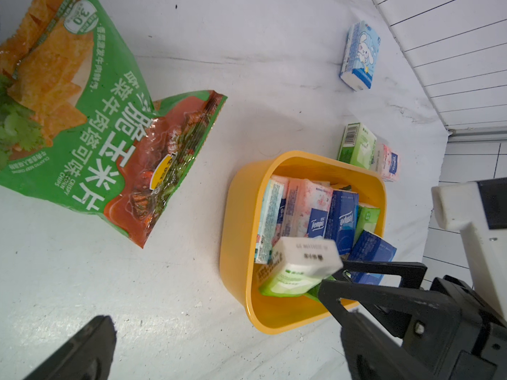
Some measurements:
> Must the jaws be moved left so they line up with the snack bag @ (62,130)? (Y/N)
Y.
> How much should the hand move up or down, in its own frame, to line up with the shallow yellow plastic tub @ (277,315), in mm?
Down 135 millimeters.
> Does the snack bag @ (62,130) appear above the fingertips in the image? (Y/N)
Y.
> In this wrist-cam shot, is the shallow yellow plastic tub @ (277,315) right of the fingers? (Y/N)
Y.
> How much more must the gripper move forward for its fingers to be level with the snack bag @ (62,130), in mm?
About 75 millimeters.
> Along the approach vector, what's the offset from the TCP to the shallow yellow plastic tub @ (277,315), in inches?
About 4.1 inches.
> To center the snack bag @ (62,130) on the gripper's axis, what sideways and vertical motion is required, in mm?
Left 91 millimeters / up 52 millimeters.
